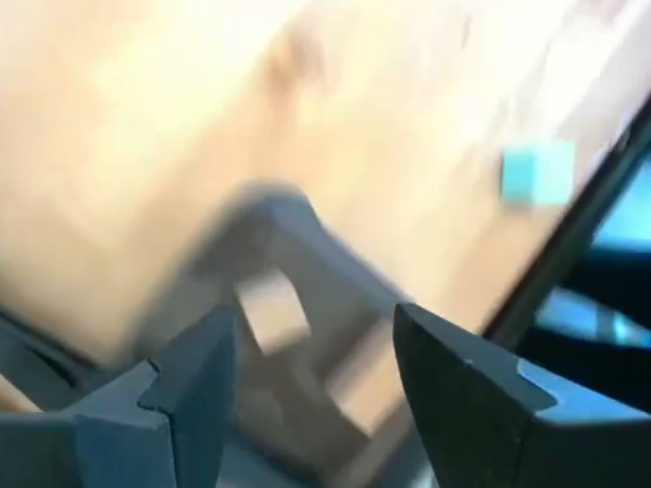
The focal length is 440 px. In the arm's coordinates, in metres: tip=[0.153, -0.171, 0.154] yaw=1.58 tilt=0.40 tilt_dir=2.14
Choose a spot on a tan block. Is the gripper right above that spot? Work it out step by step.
Tan block: at (271, 305)
Going straight down, the gripper lands at: (195, 246)
Gap right in the picture ≈ 0.047 m
Gap up in the picture ≈ -0.039 m
Picture right, in the arm's axes = (cos(yaw), sin(yaw)) = (cos(1.58), sin(1.58)) = (-0.009, 1.000)
Picture up, in the arm's axes = (-sin(yaw), cos(yaw)) = (-1.000, -0.009)
Move = gap right · picture right + gap up · picture up = 0.047 · (-0.009, 1.000) + (-0.039) · (-1.000, -0.009) = (0.039, 0.047) m
New position = tip + move = (0.153, -0.171) + (0.039, 0.047) = (0.192, -0.124) m
Length of the move = √(0.039² + 0.047²) = 0.061 m
Lined up (within 0.02 m)? 0.061 ≥ 0.02, so no
